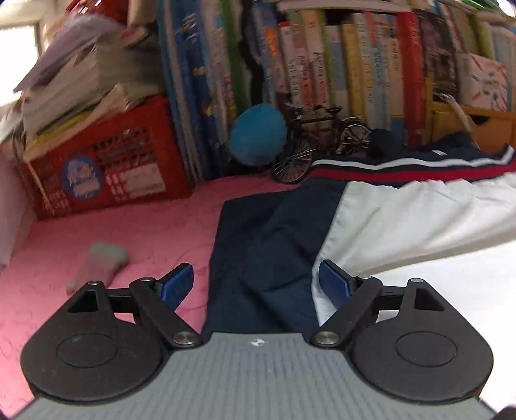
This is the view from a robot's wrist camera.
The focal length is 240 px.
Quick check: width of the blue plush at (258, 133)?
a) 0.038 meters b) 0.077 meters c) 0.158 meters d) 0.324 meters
b)
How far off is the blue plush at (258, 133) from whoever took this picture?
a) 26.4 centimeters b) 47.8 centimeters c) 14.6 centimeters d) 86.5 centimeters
a)
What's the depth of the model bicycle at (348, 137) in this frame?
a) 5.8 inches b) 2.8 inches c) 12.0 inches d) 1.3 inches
c)
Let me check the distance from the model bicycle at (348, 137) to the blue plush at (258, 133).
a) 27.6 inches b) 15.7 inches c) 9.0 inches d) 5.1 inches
d)
